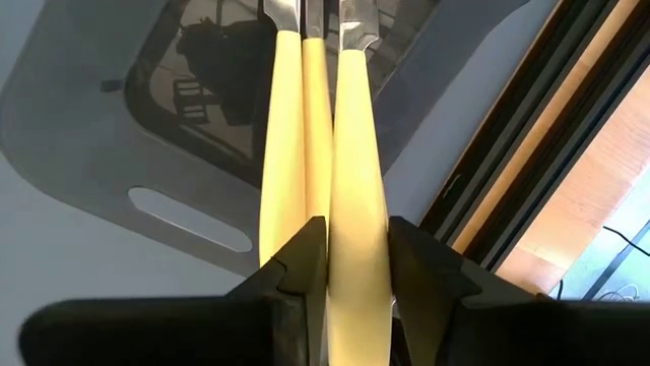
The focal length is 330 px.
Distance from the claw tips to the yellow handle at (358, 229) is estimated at 0.012 m.
